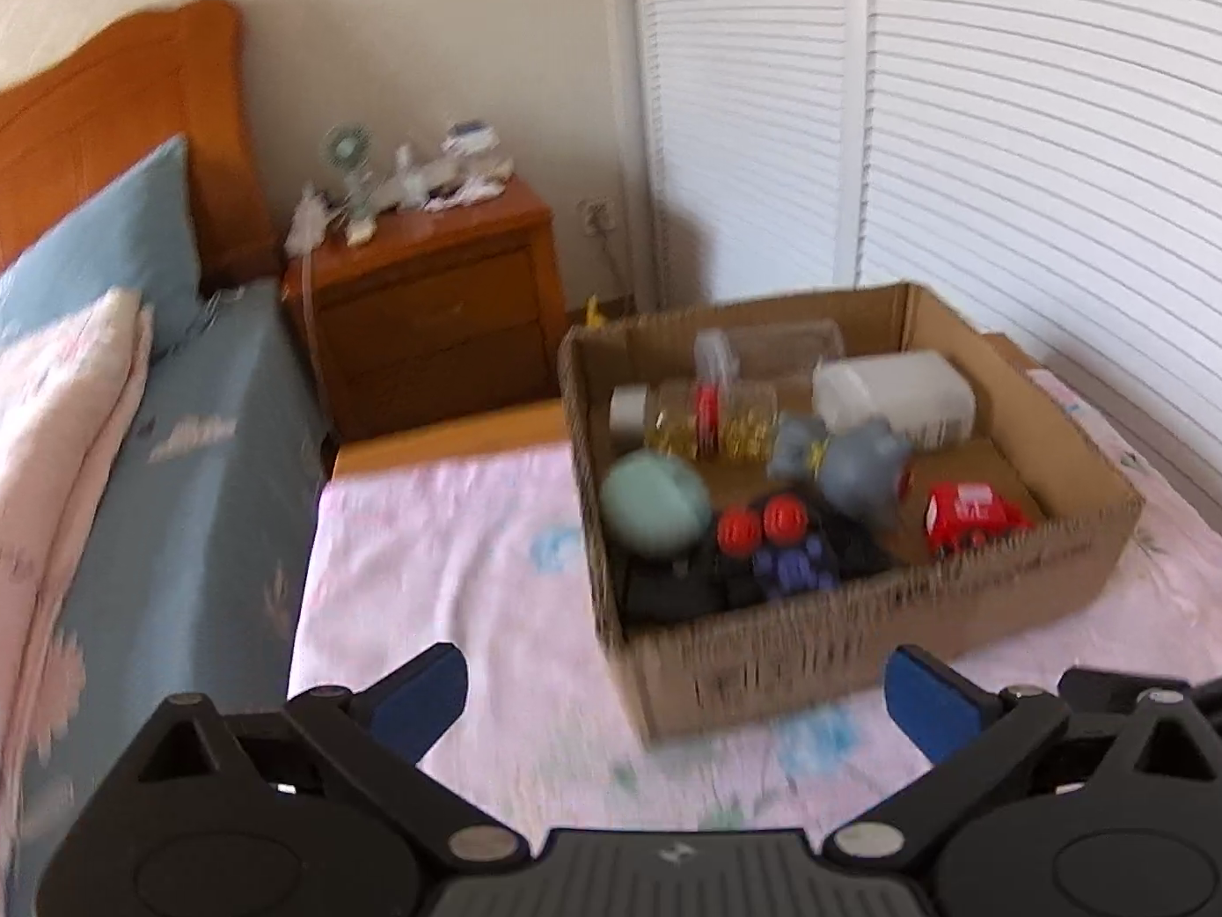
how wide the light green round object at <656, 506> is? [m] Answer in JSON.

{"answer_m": 0.055}

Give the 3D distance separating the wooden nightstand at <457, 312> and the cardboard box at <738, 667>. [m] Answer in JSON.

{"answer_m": 0.983}

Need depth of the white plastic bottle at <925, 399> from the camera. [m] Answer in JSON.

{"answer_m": 0.349}

